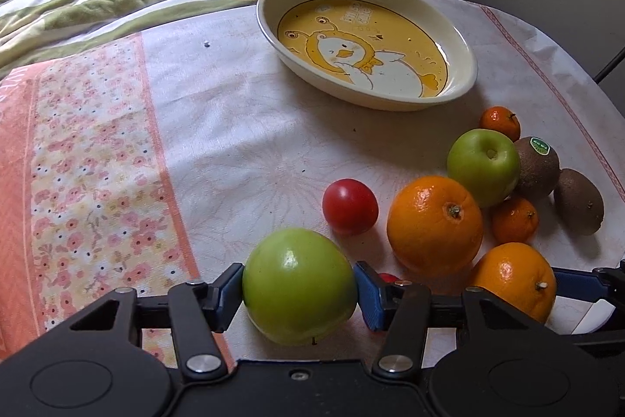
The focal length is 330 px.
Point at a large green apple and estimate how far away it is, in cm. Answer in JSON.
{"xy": [298, 284], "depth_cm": 12.1}
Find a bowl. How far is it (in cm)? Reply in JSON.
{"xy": [366, 41], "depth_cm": 27.1}
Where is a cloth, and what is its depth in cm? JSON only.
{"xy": [141, 162], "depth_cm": 19.6}
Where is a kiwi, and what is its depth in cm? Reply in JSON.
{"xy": [538, 177], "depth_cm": 19.3}
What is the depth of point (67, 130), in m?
0.199
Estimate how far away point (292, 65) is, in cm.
22.0
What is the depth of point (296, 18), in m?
0.275
